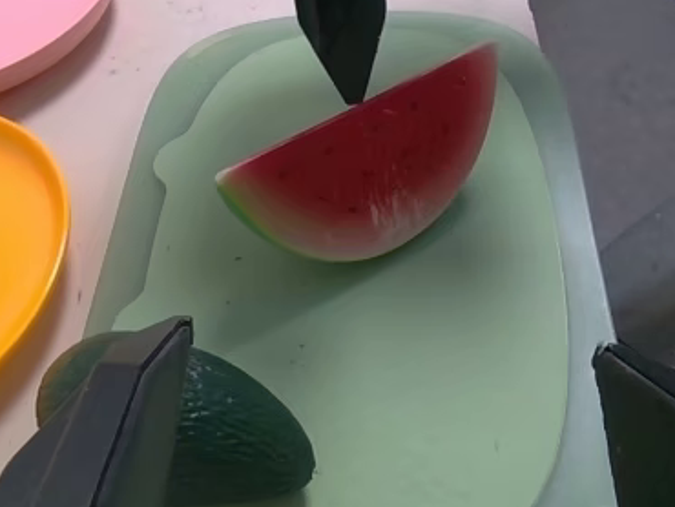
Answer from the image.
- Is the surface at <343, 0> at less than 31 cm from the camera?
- yes
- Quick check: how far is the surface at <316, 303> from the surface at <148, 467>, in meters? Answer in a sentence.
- A straight line from the surface at <316, 303> to the surface at <148, 467> would be 0.203 m long.
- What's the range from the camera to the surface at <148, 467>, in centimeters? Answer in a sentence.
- From the lens, the surface at <148, 467> is about 9.9 cm away.
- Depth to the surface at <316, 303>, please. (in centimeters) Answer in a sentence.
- Relative to the camera, the surface at <316, 303> sits at a depth of 30.1 cm.
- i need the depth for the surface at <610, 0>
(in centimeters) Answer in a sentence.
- The distance from the camera to the surface at <610, 0> is 169.5 cm.
